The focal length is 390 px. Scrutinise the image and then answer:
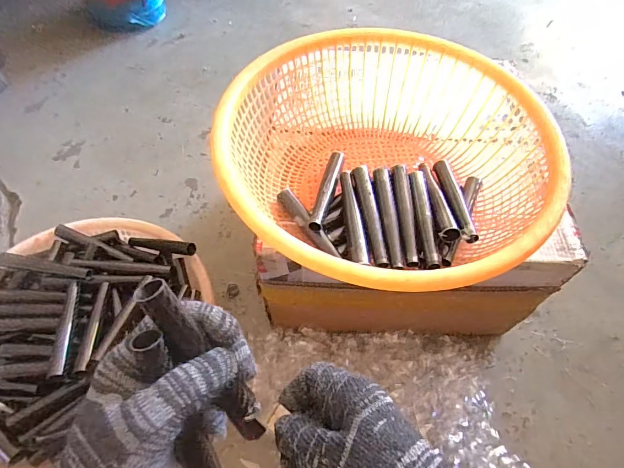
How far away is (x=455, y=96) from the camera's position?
22.38 inches

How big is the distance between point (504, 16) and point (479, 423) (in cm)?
127.5

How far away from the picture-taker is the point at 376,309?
0.731 metres

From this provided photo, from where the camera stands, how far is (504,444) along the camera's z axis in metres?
0.645

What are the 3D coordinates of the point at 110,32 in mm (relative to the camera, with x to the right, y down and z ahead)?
(-593, -598, 1205)

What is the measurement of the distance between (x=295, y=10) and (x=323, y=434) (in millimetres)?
1346

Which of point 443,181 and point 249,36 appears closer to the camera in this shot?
point 443,181

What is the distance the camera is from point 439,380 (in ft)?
2.161

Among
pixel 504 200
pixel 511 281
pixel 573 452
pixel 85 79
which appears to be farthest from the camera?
pixel 85 79

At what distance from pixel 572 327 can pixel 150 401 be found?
31.26 inches

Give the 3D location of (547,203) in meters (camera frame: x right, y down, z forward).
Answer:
(0.253, -0.033, 0.402)

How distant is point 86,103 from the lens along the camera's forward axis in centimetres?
107.0

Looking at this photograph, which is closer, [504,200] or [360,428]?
[360,428]

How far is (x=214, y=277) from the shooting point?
32.30 inches

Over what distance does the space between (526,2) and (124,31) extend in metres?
1.306

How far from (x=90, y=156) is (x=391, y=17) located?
3.376 feet

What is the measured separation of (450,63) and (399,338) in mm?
455

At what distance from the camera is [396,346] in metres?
0.683

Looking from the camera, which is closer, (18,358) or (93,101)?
(18,358)

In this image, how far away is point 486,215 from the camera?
519mm

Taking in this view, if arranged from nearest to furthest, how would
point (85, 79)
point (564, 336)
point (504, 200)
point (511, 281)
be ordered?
point (504, 200) < point (511, 281) < point (564, 336) < point (85, 79)

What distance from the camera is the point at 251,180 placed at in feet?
1.649

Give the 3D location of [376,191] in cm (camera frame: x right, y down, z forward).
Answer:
(8.6, -5.6, 51.0)
